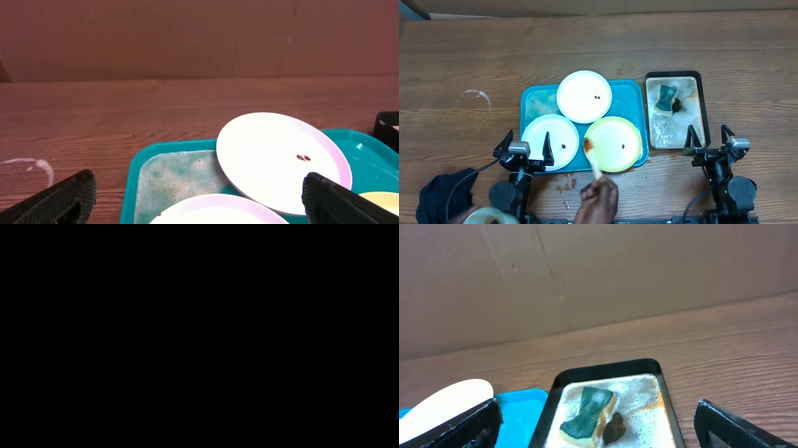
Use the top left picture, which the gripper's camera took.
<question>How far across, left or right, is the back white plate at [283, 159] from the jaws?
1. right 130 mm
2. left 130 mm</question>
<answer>1. right 130 mm</answer>
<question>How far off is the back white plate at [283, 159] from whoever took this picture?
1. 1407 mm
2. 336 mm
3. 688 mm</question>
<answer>2. 336 mm</answer>
